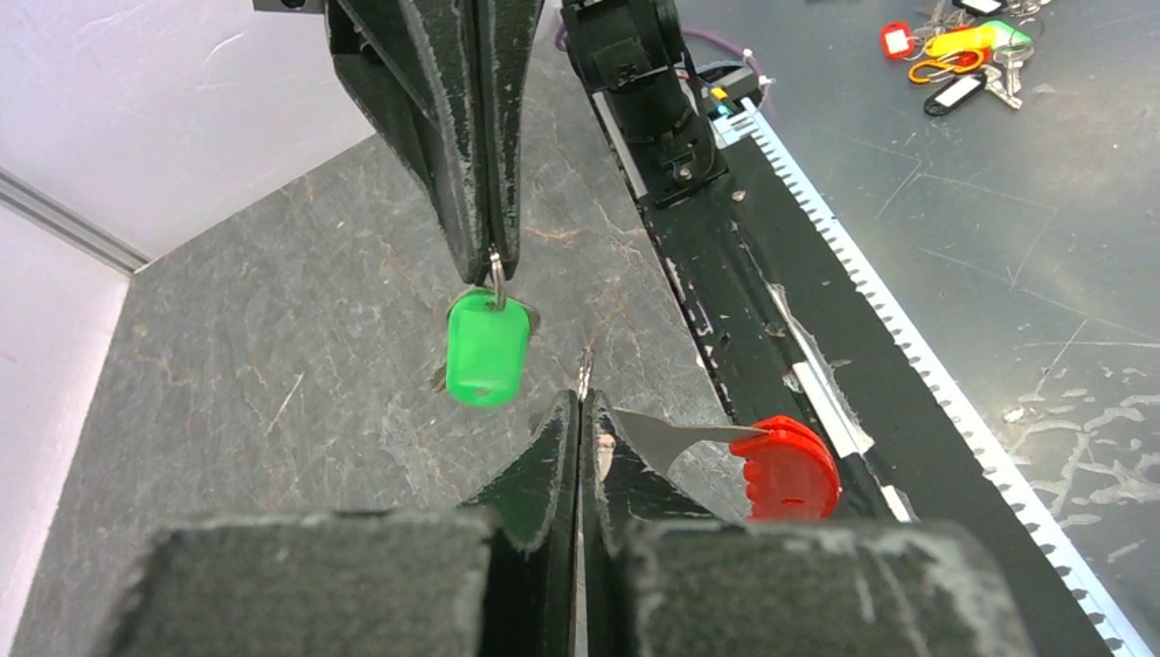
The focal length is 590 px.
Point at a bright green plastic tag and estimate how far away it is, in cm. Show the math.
Pixel: (489, 331)
Endpoints: (483, 406), (491, 291)
Apparent size = √((491 − 483)² + (406 − 291)²) = 115 px
Real size ≈ 2.9 cm
Depth = focal length × real size / apparent size = 590 × 2.9 / 115 = 14.9 cm
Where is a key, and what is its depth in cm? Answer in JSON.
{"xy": [1008, 55], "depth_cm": 44.6}
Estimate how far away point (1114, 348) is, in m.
0.326
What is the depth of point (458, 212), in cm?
13.8
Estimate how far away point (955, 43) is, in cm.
46.5
